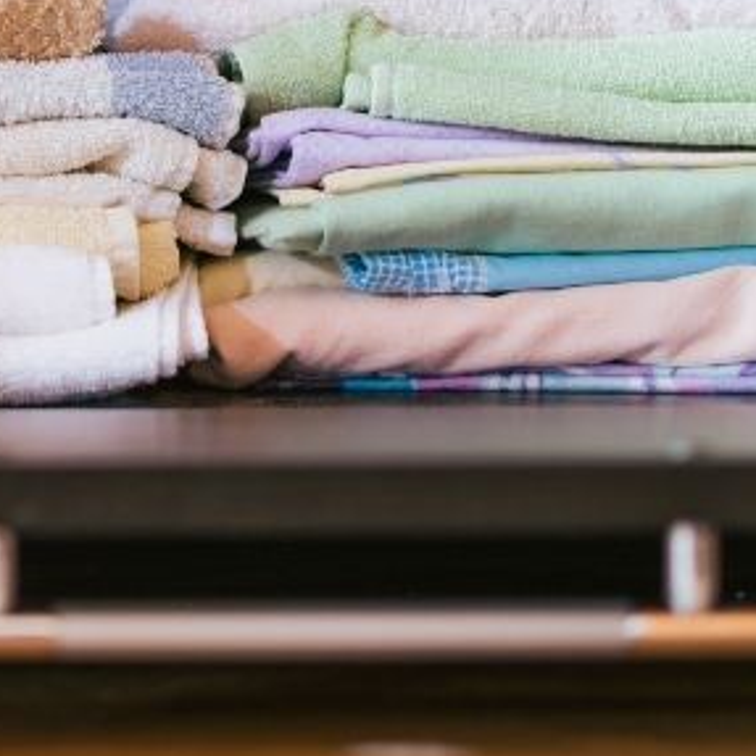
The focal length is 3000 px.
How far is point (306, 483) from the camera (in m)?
0.805
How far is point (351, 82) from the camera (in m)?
1.016
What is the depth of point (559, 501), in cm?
80.3
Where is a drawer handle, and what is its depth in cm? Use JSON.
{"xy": [349, 625], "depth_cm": 82.5}
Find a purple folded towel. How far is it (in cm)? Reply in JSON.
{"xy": [370, 146], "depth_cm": 100.2}
